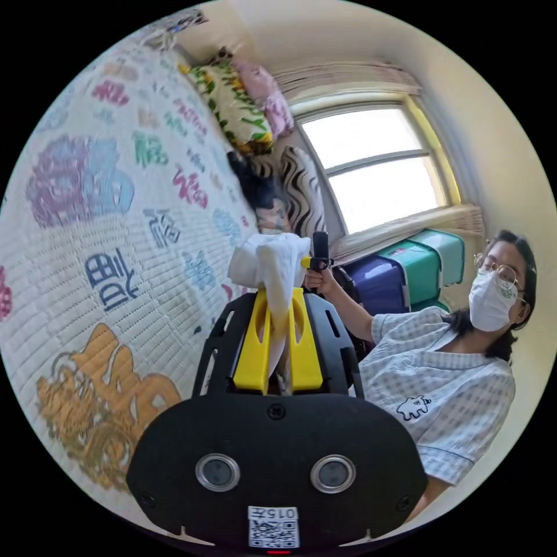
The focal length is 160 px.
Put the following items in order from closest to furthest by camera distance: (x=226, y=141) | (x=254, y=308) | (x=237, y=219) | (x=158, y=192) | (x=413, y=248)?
1. (x=254, y=308)
2. (x=158, y=192)
3. (x=237, y=219)
4. (x=226, y=141)
5. (x=413, y=248)

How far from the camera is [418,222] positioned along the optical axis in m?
1.079

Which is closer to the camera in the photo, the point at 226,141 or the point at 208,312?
the point at 208,312

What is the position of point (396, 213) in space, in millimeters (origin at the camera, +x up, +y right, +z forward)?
(770, 1252, 1407)

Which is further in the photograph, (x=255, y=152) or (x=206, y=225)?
(x=255, y=152)

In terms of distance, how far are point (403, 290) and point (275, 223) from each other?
2.961 ft

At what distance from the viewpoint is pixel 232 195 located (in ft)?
1.870

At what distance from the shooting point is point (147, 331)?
0.165 m

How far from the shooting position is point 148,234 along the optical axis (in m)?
0.199

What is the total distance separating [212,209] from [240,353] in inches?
17.34

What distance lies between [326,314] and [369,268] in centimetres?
118.8

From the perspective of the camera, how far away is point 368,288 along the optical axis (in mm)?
961

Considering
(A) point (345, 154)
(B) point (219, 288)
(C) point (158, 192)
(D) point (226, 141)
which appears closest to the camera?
(C) point (158, 192)

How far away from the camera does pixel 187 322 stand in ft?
0.773

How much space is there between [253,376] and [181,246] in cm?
29.2

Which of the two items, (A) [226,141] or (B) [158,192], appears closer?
(B) [158,192]

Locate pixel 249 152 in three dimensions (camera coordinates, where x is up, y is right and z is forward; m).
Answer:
(1.007, -0.242, 0.995)

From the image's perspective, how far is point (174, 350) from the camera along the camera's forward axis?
0.198m

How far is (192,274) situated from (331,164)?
179.6 centimetres

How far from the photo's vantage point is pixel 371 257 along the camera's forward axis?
3.989 ft

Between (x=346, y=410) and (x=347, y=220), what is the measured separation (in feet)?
5.786

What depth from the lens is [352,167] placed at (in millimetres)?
1355

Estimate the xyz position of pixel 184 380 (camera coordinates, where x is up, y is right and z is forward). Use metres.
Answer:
(-0.143, -0.144, 0.190)
